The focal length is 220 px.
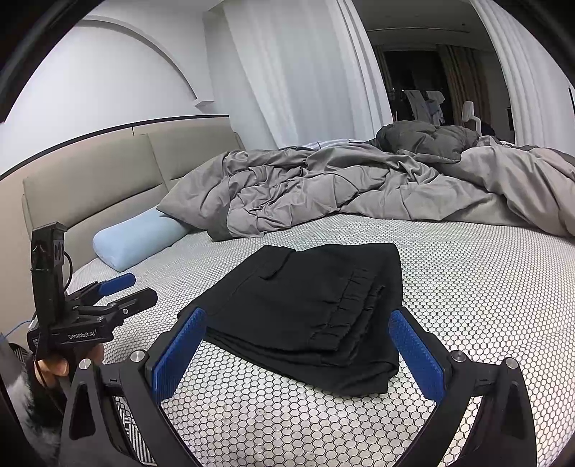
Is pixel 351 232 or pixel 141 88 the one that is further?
pixel 141 88

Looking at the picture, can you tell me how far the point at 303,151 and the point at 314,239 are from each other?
0.553 meters

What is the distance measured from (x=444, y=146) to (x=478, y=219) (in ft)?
0.865

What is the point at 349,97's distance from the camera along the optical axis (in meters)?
1.556

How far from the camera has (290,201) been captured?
750 mm

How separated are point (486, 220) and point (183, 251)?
3.174 feet

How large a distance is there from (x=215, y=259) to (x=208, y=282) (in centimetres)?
13.8

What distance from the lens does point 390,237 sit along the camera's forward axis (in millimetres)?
502

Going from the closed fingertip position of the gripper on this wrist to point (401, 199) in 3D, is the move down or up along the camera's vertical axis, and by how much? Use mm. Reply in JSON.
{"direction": "up", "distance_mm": 172}

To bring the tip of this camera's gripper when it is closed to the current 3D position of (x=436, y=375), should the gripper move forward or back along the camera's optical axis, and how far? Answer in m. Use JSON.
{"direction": "back", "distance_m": 0.070}

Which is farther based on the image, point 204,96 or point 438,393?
point 204,96

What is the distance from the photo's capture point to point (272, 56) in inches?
65.90

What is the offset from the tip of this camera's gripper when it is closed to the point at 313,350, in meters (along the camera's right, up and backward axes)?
(0.017, -0.070, -0.088)

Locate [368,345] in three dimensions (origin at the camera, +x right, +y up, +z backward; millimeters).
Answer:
(77, -103, -216)

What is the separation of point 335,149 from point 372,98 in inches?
48.54

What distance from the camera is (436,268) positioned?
0.350 meters

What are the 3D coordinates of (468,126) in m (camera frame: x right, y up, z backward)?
(1.931, 1.367, -1.680)

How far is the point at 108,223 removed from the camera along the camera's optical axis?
105.5cm

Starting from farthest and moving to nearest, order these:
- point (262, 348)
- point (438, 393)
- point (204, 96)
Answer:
1. point (204, 96)
2. point (262, 348)
3. point (438, 393)

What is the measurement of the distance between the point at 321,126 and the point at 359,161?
56.90 inches

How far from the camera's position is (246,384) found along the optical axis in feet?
0.718

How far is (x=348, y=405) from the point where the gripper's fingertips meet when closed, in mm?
132

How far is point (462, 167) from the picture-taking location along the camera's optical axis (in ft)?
1.578

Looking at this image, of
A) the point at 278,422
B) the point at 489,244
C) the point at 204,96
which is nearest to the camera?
the point at 278,422

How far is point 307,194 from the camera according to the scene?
2.373ft

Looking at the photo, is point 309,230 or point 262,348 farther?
point 309,230

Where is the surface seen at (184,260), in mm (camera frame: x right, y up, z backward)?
(-361, -40, -664)
